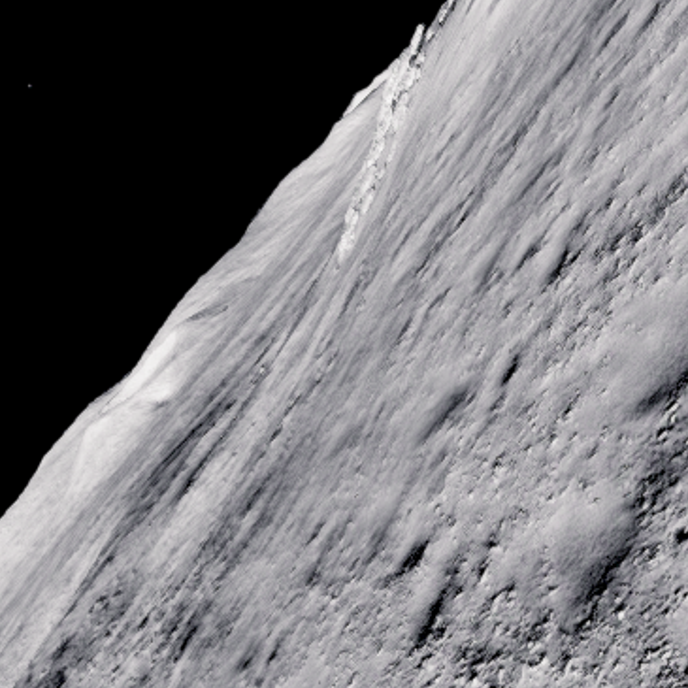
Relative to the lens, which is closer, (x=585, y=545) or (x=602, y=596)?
(x=602, y=596)

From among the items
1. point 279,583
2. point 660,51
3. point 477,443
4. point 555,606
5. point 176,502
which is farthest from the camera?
point 176,502

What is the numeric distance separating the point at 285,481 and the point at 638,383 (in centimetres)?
1138

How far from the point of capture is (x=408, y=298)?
12.6m

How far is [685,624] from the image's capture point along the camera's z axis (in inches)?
117

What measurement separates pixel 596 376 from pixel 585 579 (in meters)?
1.84

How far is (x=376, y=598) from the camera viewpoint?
678 centimetres

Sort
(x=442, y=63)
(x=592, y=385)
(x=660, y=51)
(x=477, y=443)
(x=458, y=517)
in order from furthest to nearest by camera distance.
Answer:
(x=442, y=63) → (x=660, y=51) → (x=477, y=443) → (x=458, y=517) → (x=592, y=385)

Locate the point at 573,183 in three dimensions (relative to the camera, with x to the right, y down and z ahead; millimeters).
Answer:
(2994, -2041, 7609)

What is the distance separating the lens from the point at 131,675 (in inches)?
811

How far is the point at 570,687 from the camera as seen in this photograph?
3.51 m

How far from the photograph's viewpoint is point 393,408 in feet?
32.3

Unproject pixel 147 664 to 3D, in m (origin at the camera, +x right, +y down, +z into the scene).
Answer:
(-5.97, 10.06, 19.10)

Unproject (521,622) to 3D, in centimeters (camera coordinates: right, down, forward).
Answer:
(135, 212, 425)

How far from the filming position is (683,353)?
412cm

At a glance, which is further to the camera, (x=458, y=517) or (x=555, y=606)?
(x=458, y=517)

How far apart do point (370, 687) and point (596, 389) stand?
376cm

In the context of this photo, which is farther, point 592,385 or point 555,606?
point 592,385

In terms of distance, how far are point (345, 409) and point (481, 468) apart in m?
6.86

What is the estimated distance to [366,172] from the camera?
26.3 m

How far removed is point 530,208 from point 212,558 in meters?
14.6

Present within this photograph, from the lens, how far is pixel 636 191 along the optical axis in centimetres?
600

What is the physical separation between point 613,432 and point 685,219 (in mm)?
2044
